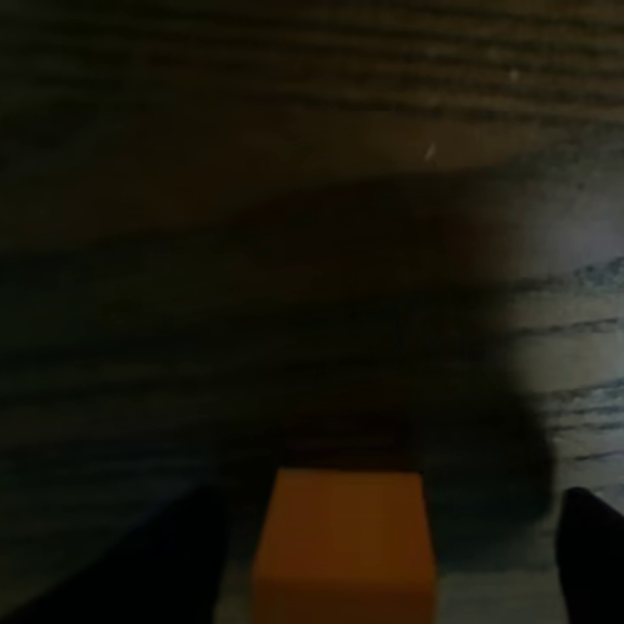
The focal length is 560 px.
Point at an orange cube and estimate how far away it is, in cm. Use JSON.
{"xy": [344, 569], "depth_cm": 7.5}
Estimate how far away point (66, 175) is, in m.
0.083
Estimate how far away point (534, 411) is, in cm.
9.6
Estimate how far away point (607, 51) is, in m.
0.080
